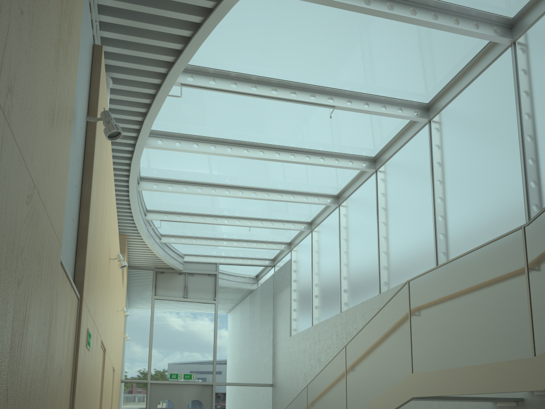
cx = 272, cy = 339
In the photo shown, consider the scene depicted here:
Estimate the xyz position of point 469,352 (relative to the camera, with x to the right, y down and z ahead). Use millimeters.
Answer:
(1709, 112, 3919)

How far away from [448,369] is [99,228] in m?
3.48

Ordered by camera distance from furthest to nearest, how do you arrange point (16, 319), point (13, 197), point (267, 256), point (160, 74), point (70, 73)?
point (267, 256) → point (160, 74) → point (70, 73) → point (16, 319) → point (13, 197)

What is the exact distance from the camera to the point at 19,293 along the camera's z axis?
1.53 meters

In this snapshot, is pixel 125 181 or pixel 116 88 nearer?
pixel 116 88

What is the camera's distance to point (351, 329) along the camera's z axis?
31.3ft

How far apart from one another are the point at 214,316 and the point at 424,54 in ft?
32.1

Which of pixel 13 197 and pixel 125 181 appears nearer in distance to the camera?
pixel 13 197

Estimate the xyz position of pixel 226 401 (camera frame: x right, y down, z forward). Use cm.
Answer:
(-143, 195, 1425)

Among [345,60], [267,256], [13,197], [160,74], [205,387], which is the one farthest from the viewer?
[267,256]

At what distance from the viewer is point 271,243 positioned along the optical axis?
13639mm

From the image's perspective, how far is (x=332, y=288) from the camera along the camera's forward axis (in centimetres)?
1068

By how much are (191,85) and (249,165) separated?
283 cm

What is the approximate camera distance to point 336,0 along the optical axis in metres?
4.95

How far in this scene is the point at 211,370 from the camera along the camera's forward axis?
1425cm

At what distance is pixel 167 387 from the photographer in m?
13.8

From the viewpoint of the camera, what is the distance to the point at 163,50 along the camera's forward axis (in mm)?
5259

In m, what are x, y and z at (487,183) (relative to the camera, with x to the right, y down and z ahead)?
(2.86, -2.08, 6.02)

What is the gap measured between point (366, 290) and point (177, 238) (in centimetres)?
620

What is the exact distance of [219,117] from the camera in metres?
7.33

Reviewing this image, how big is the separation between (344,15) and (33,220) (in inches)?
212

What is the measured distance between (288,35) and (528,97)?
119 inches

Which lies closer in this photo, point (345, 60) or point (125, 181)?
point (345, 60)
